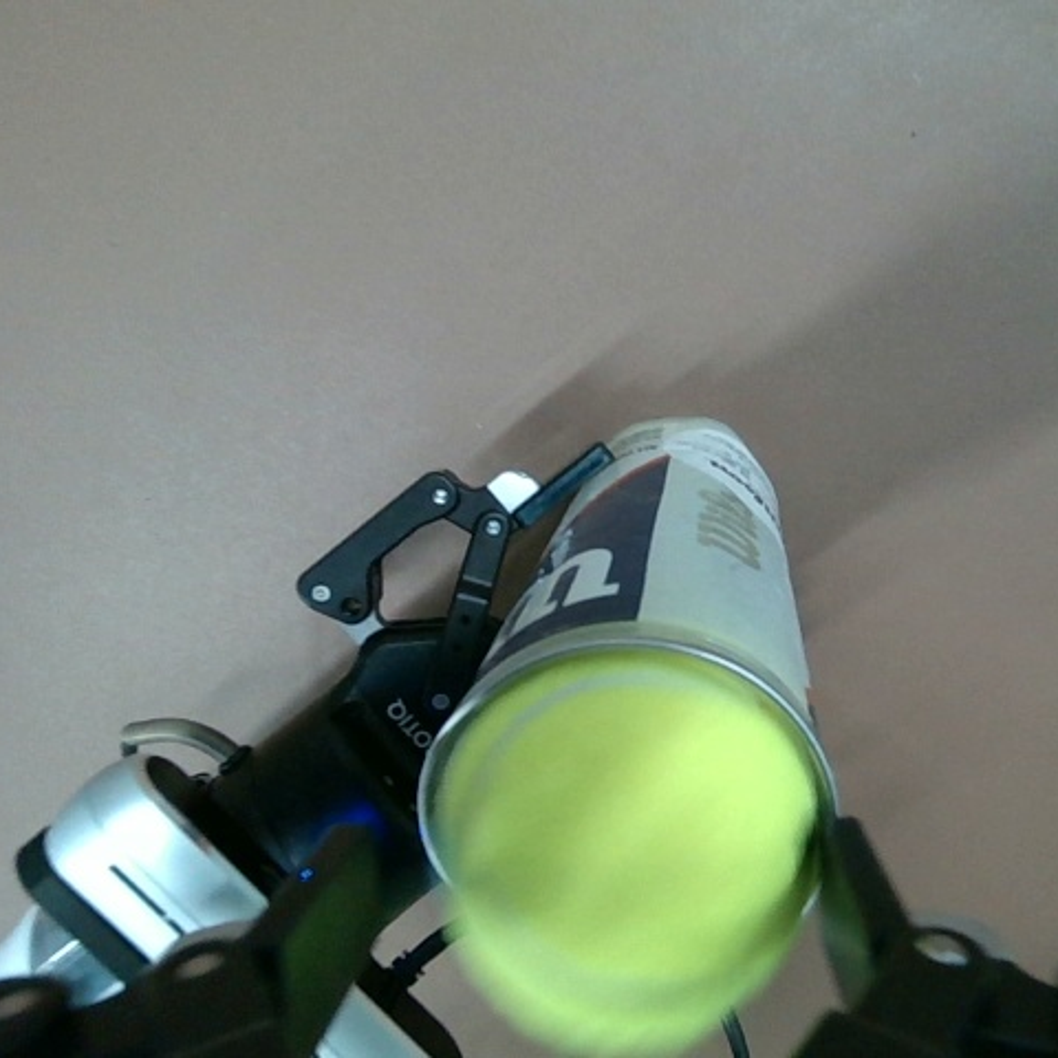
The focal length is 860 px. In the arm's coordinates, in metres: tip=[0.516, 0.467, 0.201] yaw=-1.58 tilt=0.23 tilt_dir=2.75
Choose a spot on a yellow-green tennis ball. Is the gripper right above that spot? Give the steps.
Yellow-green tennis ball: at (627, 814)
Spot straight below the gripper: (597, 843)
Error right in the picture ≈ 0.008 m
Error up in the picture ≈ 0.023 m
Picture right, in the arm's axes = (cos(yaw), sin(yaw)) = (cos(-1.58), sin(-1.58)) = (-0.009, -1.000)
Picture up, in the arm's axes = (-sin(yaw), cos(yaw)) = (1.000, -0.009)
Move = error right * picture right + error up * picture up = 0.008 * (-0.009, -1.000) + 0.023 * (1.000, -0.009) = (0.023, -0.008) m
Goal = tip + move = (0.516, 0.467) + (0.023, -0.008) = (0.539, 0.459) m
Length of the move = sqrt(0.023^2 + (-0.008)^2) = 0.024 m
Lined up (within 0.02 m)? 0.024 >= 0.02, so no
